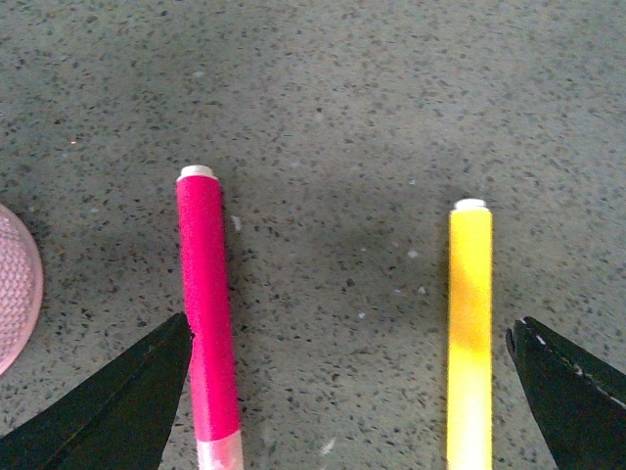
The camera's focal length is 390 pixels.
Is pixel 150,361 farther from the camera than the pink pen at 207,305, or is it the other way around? pink pen at 207,305
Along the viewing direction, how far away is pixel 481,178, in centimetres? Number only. 16.5
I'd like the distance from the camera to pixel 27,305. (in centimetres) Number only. 14.0
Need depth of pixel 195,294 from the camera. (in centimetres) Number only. 13.9
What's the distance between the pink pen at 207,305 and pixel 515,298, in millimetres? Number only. 121
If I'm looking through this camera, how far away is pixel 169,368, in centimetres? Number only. 8.7
